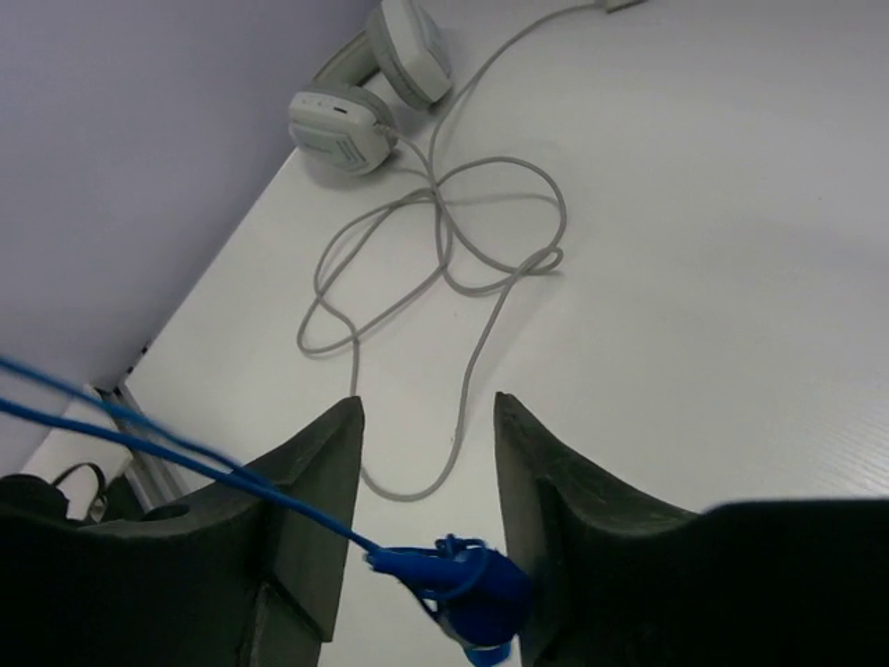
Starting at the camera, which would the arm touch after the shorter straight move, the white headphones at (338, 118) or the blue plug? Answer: the blue plug
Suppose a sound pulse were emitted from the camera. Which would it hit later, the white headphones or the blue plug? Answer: the white headphones
